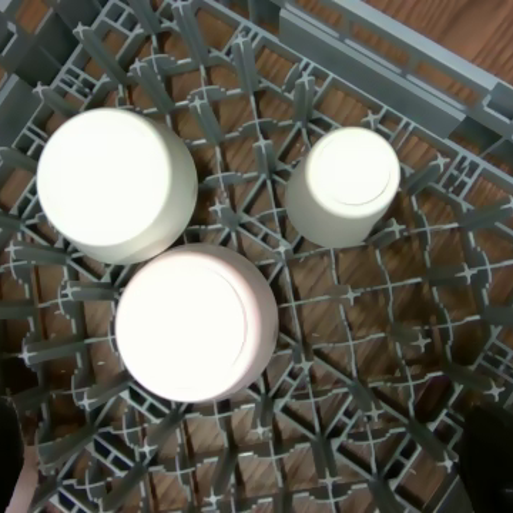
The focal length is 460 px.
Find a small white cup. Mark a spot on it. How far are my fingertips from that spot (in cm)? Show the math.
Where the fingertips would meet: at (238, 424), depth ~ 9.5 cm
Small white cup: at (116, 164), depth ~ 31.9 cm
Forward = object depth - fingertip depth = 31.9 - 9.5 = 22.4 cm
Right of the fingertips ~ -8.5 cm
Down from the fingertips ~ -9.7 cm
Straight-line distance = sqrt(forward**2 + right**2 + down**2) = sqrt(22.4**2 + (-8.5)**2 + (-9.7)**2) = 25.8 cm
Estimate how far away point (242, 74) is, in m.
0.363
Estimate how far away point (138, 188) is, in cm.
31.8
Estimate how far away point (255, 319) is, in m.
0.302
